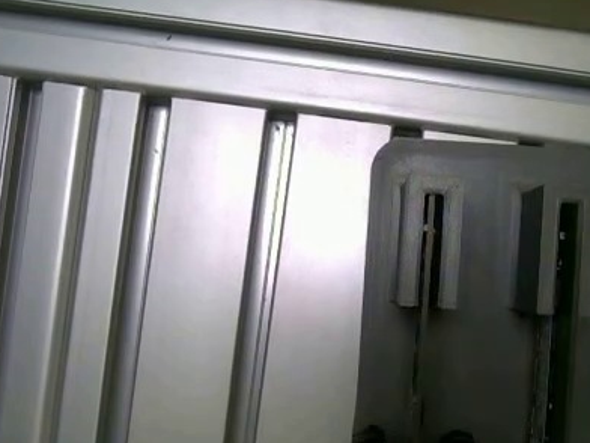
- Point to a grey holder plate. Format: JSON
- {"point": [485, 406]}
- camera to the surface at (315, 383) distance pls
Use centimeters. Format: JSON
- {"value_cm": 18.4}
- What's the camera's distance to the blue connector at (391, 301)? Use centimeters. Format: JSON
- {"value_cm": null}
